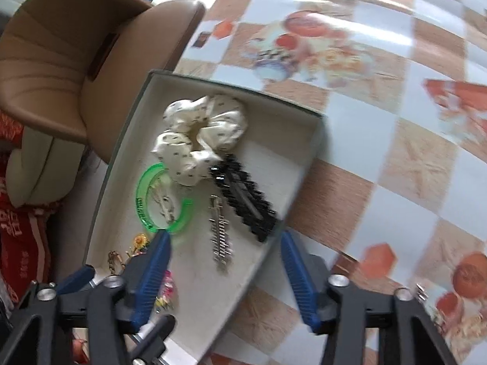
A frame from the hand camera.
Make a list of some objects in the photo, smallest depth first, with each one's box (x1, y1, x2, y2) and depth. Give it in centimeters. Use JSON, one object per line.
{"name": "black hair clip", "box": [210, 154, 277, 242], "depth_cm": 20.4}
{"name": "white scrunchie", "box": [152, 94, 248, 186], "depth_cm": 21.2}
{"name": "silver hair clip", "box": [210, 195, 232, 269], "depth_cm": 21.9}
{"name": "silver hair clip", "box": [151, 180, 175, 224], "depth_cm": 26.4}
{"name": "green plastic bracelet", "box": [136, 163, 193, 233], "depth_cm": 26.6}

